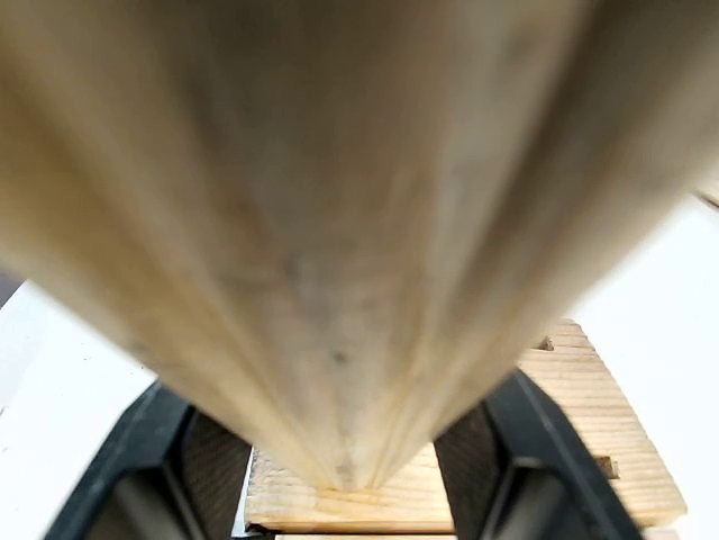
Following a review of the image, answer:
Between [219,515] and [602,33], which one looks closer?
[602,33]

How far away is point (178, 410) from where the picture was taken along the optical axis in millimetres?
63

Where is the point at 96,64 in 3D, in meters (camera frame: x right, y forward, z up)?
(-0.026, 0.035, 0.023)

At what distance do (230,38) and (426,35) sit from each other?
0.019m

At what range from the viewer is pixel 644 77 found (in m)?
0.038

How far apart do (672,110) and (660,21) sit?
10 millimetres

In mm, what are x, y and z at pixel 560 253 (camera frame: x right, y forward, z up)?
(31, 50, 5)

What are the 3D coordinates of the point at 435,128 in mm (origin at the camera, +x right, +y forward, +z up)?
(9, 38, 18)

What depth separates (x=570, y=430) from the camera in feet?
0.198

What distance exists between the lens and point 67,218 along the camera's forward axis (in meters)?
0.044

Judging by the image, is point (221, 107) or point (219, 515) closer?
point (221, 107)

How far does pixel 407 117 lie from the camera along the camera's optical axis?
0.037 m

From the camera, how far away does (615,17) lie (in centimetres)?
3.6

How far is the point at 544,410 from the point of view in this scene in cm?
6.3

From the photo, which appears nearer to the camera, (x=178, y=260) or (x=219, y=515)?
(x=178, y=260)

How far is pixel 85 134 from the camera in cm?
3.7

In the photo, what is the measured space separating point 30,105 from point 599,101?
63 mm

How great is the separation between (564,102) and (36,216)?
67 mm

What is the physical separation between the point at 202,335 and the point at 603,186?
0.061 metres

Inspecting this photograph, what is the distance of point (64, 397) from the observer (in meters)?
0.213
